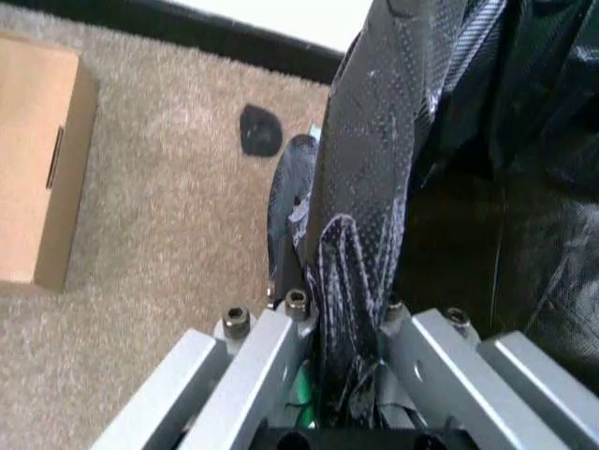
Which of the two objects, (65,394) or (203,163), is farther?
(203,163)

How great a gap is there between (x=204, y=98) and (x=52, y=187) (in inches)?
7.70

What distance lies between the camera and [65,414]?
28.8 cm

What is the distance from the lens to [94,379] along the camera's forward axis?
0.989ft

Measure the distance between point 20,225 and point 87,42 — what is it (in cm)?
20.7

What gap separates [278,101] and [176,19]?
0.154 meters

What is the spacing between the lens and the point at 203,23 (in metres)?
0.392

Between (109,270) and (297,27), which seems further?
(297,27)

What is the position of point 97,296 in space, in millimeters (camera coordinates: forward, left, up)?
(319, 212, -56)

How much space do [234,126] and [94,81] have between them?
0.172 metres

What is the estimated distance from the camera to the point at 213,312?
0.354 metres

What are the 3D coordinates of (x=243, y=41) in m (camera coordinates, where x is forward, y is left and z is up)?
(0.414, 0.073, 0.189)

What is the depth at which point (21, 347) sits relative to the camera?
0.290m

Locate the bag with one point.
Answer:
(374, 187)

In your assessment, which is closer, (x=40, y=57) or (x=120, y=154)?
(x=40, y=57)

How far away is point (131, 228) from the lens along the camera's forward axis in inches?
13.62

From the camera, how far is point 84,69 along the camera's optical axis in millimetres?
329

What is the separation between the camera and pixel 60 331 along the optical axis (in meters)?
0.302
